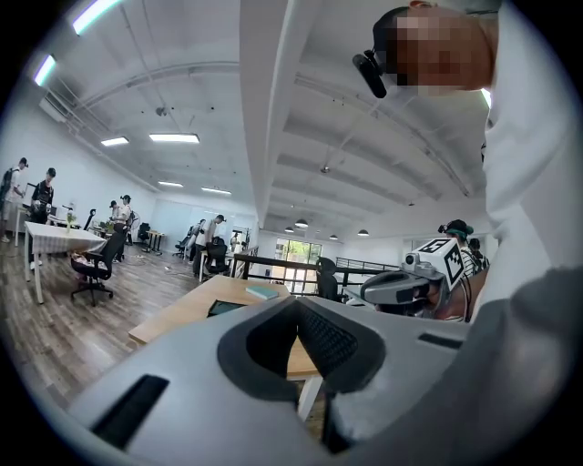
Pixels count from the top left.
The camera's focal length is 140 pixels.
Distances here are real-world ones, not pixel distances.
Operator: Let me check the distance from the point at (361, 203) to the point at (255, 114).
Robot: about 5.86 m
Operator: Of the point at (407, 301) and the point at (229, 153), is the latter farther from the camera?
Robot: yes
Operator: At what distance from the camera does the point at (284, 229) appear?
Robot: about 5.79 m
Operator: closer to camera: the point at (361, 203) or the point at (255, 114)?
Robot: the point at (255, 114)
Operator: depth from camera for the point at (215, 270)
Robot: about 2.73 m
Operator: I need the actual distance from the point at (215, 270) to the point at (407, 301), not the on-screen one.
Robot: about 3.27 m
